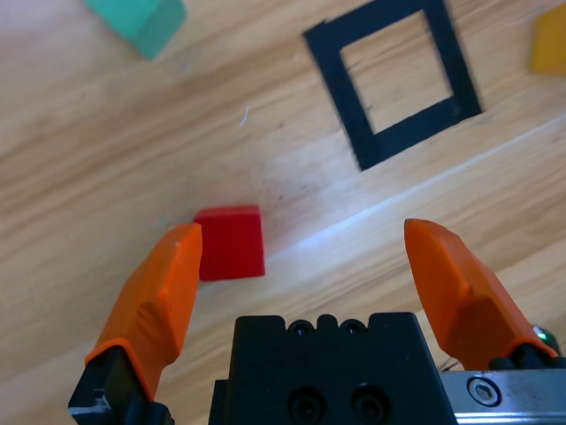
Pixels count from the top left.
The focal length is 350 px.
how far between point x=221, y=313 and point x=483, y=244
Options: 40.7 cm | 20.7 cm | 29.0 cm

20.7 cm

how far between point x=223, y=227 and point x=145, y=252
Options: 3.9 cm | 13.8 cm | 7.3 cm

7.3 cm

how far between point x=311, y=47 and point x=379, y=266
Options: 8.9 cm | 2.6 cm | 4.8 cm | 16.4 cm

16.4 cm

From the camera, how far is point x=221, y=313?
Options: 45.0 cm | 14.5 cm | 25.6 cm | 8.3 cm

25.6 cm

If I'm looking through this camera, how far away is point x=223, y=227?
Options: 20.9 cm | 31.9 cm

20.9 cm

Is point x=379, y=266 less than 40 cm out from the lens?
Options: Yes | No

Yes

